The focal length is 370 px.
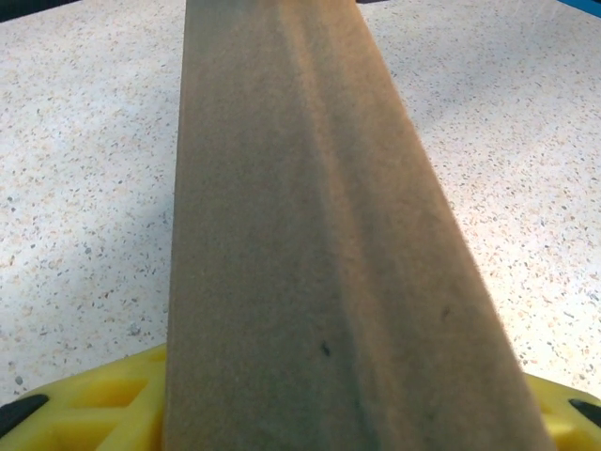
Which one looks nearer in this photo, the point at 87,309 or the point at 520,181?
the point at 87,309

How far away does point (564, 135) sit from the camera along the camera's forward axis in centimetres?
33.7

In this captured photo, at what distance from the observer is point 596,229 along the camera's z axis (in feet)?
0.906

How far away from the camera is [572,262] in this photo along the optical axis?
0.849 ft

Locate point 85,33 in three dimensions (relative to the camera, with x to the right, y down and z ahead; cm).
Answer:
(-24.0, -21.4, 40.5)

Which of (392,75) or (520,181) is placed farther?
(392,75)

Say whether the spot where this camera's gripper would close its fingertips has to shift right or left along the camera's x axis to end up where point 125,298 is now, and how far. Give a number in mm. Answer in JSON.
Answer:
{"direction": "left", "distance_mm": 114}

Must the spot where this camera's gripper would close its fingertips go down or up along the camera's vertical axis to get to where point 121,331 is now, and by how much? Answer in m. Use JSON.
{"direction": "down", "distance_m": 0.031}

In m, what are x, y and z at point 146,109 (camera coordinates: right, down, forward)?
(-0.143, -0.107, 0.337)

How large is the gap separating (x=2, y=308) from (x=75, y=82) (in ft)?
0.770

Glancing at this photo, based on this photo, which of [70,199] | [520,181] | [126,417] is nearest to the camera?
[126,417]

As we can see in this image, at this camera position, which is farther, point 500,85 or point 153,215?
point 500,85

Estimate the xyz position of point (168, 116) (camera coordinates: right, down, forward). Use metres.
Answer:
(-0.120, -0.098, 0.331)

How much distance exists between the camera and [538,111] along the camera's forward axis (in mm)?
356

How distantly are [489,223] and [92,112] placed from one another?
1.161ft

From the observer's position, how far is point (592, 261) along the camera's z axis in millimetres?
260

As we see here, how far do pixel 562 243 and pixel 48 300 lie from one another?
1.177 feet

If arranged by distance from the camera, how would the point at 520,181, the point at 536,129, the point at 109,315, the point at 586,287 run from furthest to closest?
the point at 536,129 → the point at 520,181 → the point at 586,287 → the point at 109,315

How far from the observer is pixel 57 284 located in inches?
9.32

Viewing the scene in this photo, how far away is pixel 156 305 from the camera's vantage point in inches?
9.11

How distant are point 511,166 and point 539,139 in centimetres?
5.2

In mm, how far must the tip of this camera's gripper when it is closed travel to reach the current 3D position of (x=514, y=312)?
200

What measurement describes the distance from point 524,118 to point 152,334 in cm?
37.1

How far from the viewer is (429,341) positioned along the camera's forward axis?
0.054 metres

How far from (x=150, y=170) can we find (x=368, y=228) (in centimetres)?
27.1

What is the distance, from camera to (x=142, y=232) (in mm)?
261

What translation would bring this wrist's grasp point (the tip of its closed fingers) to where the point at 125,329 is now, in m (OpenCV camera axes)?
(-0.109, 0.030, 0.129)
